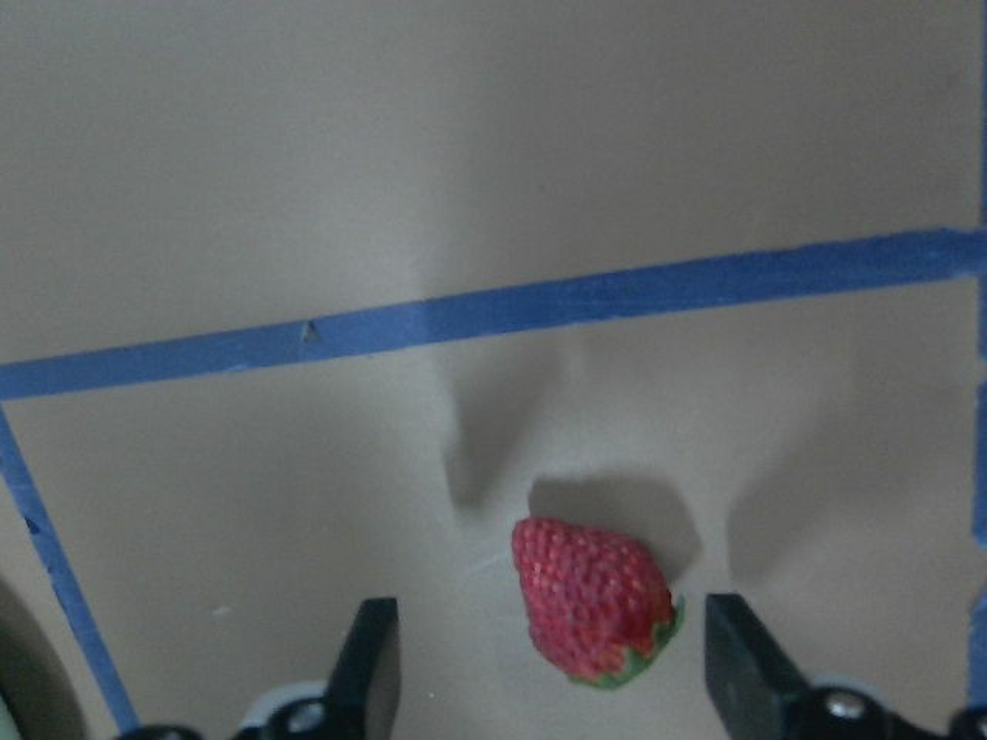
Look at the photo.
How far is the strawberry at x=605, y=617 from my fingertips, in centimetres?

approx. 2.2 cm

